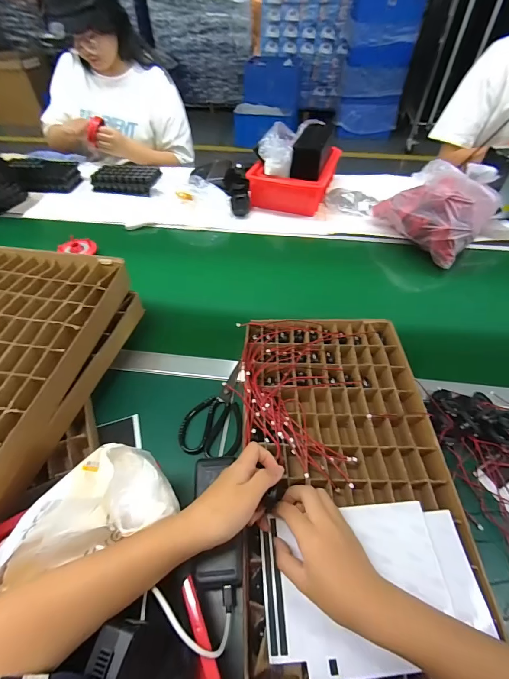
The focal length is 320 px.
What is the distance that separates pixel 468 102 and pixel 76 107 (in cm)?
130.0

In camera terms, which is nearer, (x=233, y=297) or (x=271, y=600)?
(x=271, y=600)

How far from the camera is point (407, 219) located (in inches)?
28.91

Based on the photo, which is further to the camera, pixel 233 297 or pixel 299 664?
pixel 233 297

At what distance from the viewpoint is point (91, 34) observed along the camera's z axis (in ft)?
3.036

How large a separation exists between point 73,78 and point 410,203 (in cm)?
119.6

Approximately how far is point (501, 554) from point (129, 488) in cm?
43.6

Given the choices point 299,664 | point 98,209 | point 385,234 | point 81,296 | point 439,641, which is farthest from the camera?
point 98,209

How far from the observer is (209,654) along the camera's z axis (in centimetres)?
27.6

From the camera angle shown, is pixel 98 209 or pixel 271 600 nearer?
pixel 271 600

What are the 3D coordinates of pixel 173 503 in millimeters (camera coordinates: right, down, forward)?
(-82, 167, 330)

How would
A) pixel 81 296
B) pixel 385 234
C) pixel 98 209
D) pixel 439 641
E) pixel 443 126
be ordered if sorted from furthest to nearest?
pixel 443 126 → pixel 98 209 → pixel 385 234 → pixel 81 296 → pixel 439 641

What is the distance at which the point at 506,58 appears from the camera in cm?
88.6

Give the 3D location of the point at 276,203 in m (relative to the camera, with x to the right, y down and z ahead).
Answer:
(0.058, -0.360, 0.860)

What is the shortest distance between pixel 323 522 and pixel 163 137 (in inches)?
50.37

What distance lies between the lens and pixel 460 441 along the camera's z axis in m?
0.448

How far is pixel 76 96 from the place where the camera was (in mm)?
1146

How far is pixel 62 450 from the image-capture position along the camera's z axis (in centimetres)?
42.3

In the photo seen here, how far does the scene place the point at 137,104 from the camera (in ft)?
3.637

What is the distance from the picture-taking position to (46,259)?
0.532m

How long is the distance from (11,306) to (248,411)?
36.4 cm

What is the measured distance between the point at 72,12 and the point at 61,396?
3.600 feet

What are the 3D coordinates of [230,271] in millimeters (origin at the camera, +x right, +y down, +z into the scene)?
(-77, -223, 1060)
